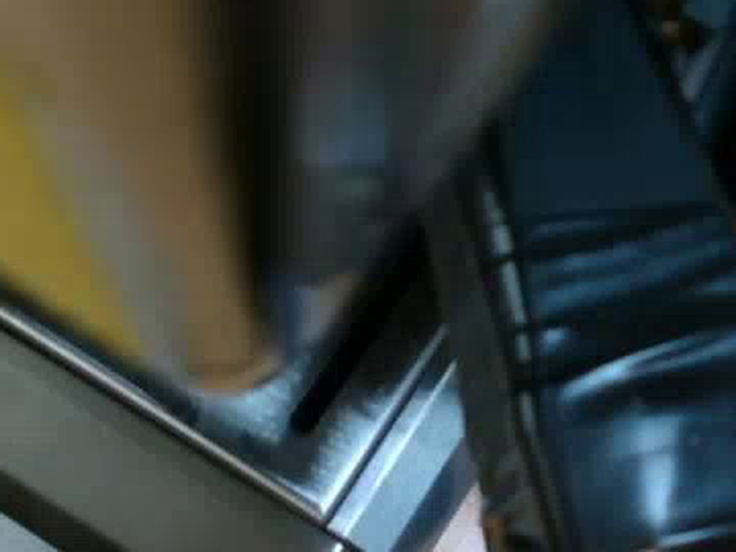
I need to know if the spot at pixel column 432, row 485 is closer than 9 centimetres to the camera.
No

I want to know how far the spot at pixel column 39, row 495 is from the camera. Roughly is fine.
23 centimetres

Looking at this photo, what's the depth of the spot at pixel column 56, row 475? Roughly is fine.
23 centimetres

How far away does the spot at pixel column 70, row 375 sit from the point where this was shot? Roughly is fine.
23 centimetres

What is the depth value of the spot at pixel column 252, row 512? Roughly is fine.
23 centimetres

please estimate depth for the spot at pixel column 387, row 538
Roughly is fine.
23 centimetres

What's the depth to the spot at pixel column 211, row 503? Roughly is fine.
23 centimetres

